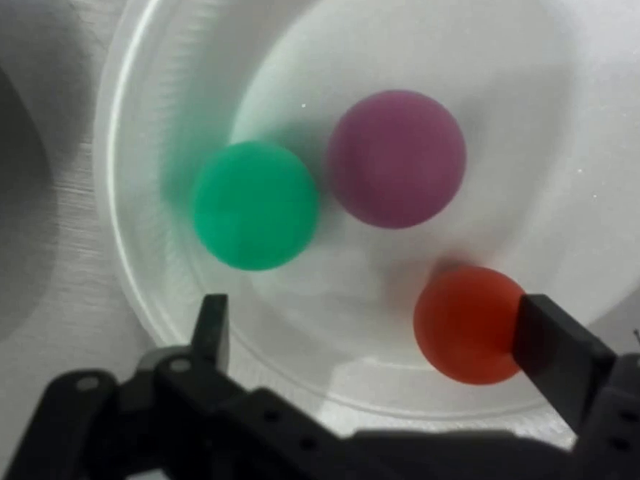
Prompt: Is the white plate at (604, 120) nearer to the point the photo was taken from than the purple ball at (397, 159)? Answer yes or no.
Response: No.

Prompt: Let me know the depth of pixel (602, 472).
Response: Approximately 8 cm.

Prompt: Let me know the depth of the deep red-orange at (468, 325).
Response: Approximately 17 cm.

